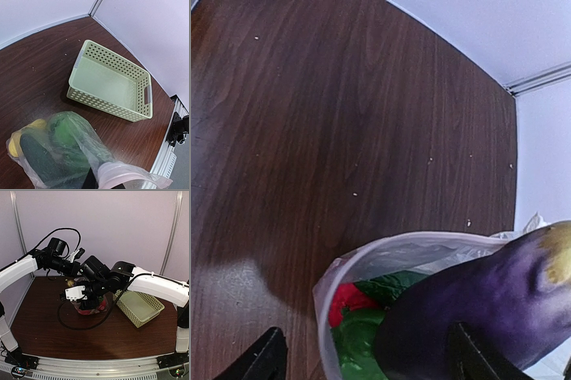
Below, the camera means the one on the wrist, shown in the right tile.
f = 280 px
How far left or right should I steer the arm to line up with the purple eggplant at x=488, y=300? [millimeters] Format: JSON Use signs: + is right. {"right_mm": 46}
